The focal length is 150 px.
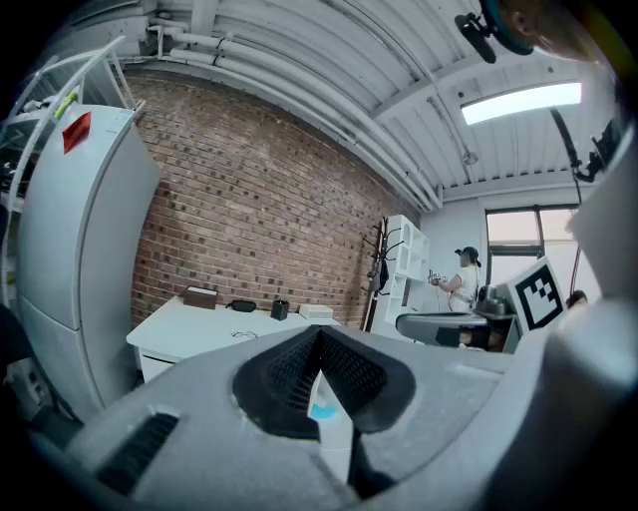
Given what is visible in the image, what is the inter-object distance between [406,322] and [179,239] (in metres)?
1.20

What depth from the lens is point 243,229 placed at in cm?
100.5

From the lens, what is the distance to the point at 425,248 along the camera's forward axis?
206.4cm

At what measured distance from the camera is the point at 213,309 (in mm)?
792

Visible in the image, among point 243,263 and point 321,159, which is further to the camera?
point 321,159

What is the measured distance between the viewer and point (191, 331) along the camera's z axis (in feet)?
1.64

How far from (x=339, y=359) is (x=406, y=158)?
2068mm

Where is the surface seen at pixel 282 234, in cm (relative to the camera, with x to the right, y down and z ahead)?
(-29.7, -15.4, 116.7)

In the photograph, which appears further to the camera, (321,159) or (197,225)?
(321,159)

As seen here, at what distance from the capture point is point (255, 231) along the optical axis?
1.05 metres

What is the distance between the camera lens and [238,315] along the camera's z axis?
84.2cm

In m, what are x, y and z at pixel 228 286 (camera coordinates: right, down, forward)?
(-0.640, 0.235, 0.950)

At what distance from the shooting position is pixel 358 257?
1.64 m

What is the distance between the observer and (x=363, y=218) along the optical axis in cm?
168.1

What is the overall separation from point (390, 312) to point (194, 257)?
6.089 ft

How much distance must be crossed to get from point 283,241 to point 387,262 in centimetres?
110.8

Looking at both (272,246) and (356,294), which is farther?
(356,294)

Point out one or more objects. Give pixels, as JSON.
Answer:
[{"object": "person", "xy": [465, 282]}, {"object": "glasses", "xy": [243, 334]}]
